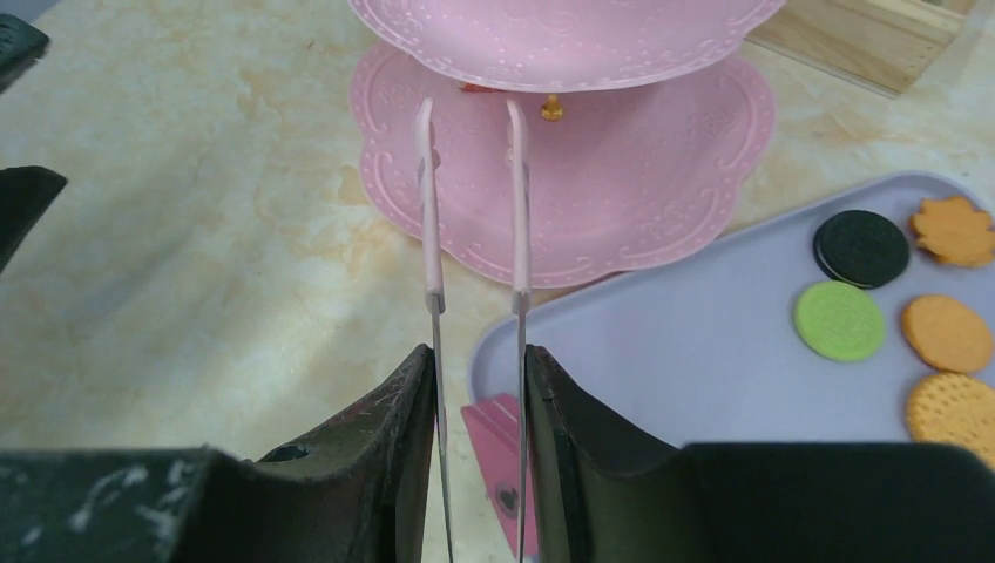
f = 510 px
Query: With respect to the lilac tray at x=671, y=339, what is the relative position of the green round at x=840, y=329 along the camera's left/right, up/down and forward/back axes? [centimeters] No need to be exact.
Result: right by 9, up by 1, back by 1
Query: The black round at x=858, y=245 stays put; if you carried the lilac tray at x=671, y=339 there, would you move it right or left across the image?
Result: right
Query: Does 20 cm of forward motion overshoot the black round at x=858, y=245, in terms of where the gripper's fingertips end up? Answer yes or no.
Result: Yes
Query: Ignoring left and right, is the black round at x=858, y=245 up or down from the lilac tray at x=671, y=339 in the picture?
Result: up
